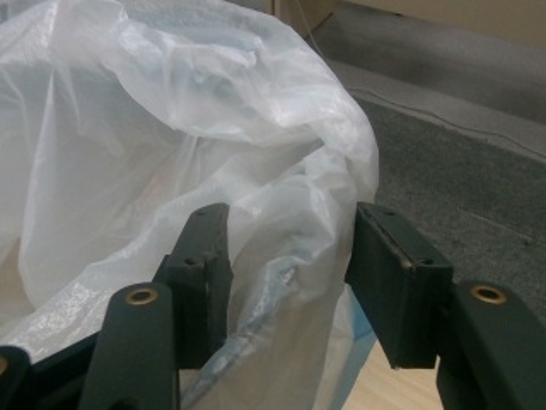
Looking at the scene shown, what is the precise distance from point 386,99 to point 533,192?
24.40 inches

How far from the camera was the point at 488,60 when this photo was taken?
1.72 m

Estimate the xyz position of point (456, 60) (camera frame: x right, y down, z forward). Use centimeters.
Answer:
(83.1, -65.5, 171.3)

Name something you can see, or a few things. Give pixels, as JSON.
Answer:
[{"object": "bag", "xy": [108, 154]}]

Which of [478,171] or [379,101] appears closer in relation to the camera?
[478,171]

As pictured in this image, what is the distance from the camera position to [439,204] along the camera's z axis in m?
1.21

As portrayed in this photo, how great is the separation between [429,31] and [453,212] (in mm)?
1123

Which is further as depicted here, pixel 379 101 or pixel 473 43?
pixel 473 43

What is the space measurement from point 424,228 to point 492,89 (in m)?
0.83

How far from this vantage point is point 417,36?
182.8 centimetres

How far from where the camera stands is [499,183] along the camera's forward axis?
1262 millimetres

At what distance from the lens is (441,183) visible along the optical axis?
1261 mm

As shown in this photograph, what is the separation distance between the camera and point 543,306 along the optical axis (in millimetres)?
1009

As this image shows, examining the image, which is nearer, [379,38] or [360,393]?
[360,393]

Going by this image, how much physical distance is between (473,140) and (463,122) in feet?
0.35

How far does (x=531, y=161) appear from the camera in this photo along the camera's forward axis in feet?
4.36

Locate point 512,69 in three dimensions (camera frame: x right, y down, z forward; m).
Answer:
(1.055, -0.599, 1.672)

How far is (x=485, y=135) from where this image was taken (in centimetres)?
140.6
